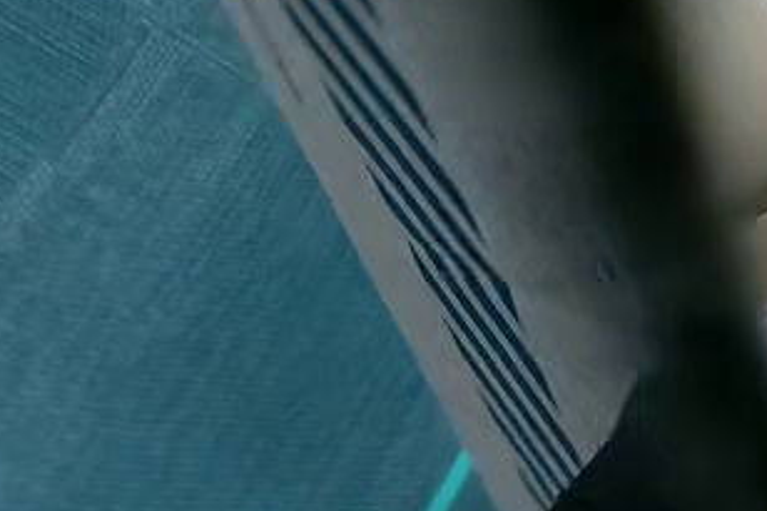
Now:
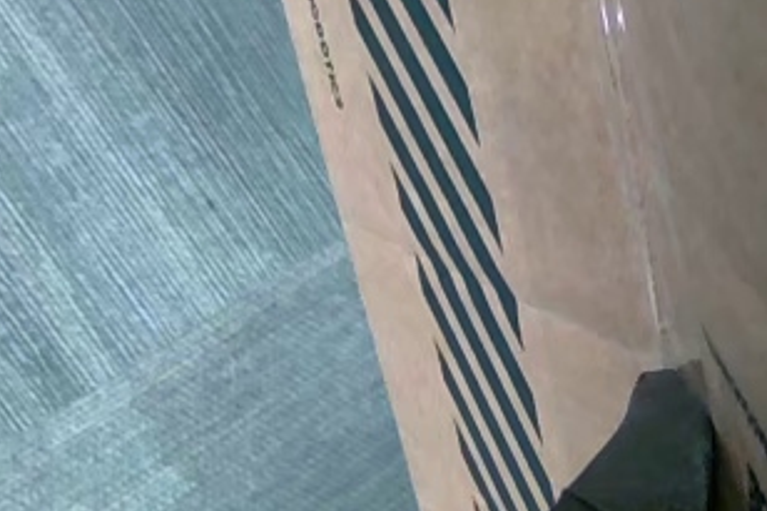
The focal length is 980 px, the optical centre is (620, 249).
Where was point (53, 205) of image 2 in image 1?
out of view
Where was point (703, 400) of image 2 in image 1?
on the gripper
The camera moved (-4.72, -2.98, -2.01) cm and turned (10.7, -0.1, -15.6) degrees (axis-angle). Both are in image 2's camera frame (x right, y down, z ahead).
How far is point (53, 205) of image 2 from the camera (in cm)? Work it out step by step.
In image 1: out of view, so can't triangulate
Depth ≈ 28.2 cm
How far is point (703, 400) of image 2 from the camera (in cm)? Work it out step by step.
In image 1: it moves with the camera, so can't triangulate
Depth ≈ 9.5 cm
